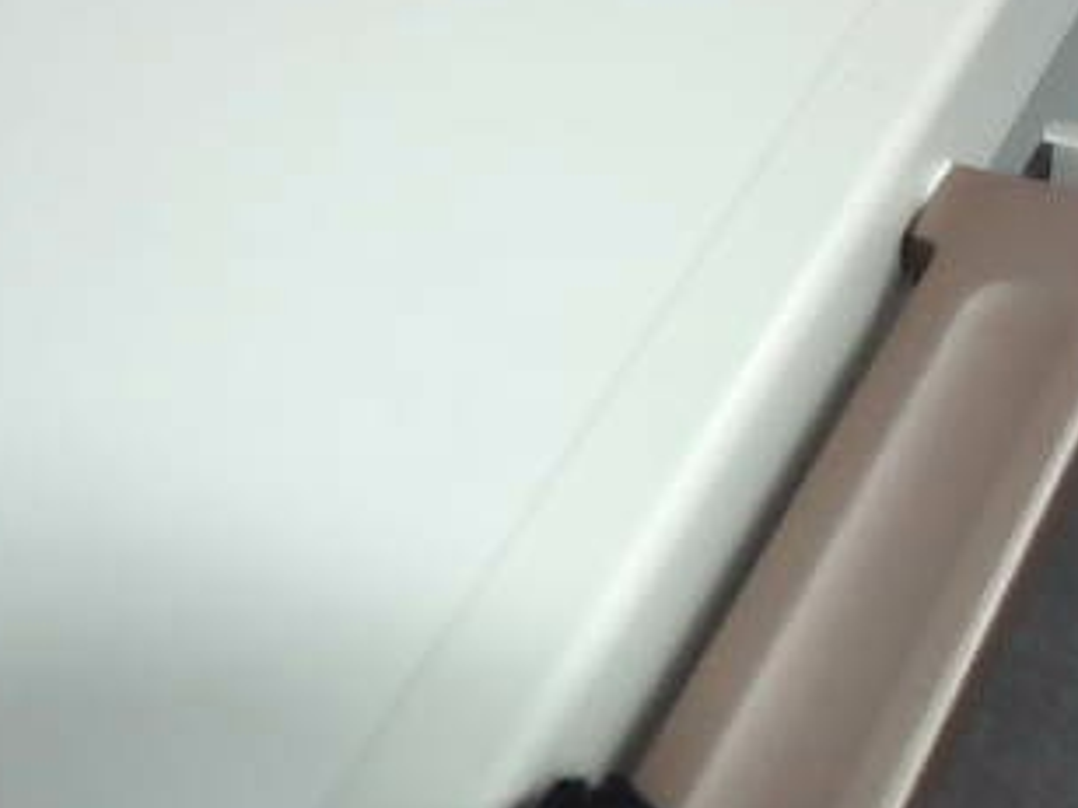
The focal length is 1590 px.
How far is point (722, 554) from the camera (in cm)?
15.6
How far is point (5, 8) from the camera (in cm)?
19.9
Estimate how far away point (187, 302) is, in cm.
16.7
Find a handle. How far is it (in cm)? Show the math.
Position in the image: (915, 547)
Edges: (797, 494), (1007, 597)
Apparent size = sqrt((1007 - 797)**2 + (597 - 494)**2) = 234 px
Real size ~ 2.3 cm
Distance = focal length * real size / apparent size = 1590 * 2.3 / 234 = 15.6 cm
